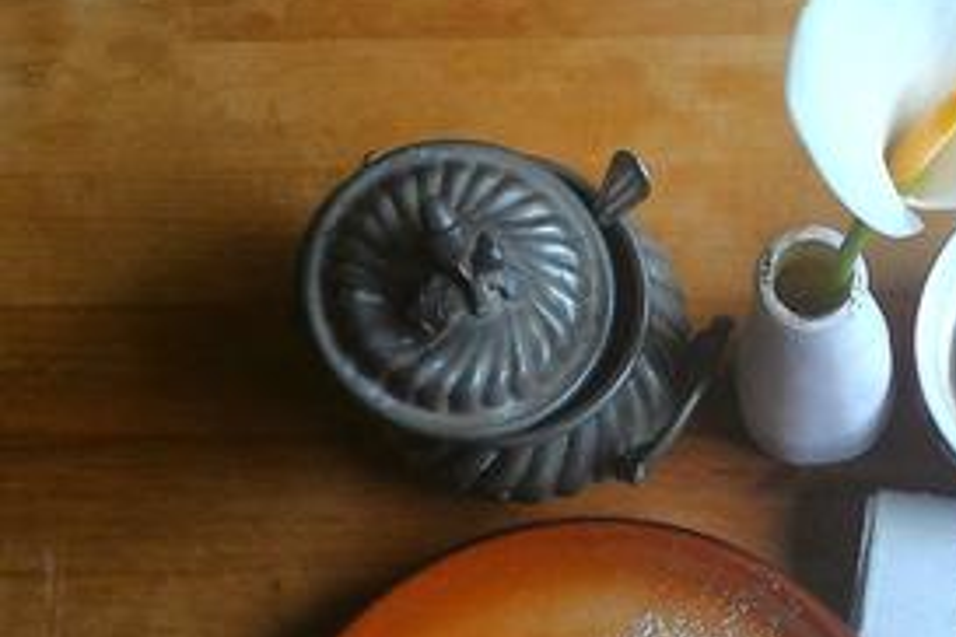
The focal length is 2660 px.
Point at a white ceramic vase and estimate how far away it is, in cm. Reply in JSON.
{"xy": [814, 365], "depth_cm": 70.8}
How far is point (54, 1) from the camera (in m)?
0.781
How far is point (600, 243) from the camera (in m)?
0.697
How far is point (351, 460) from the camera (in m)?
0.768
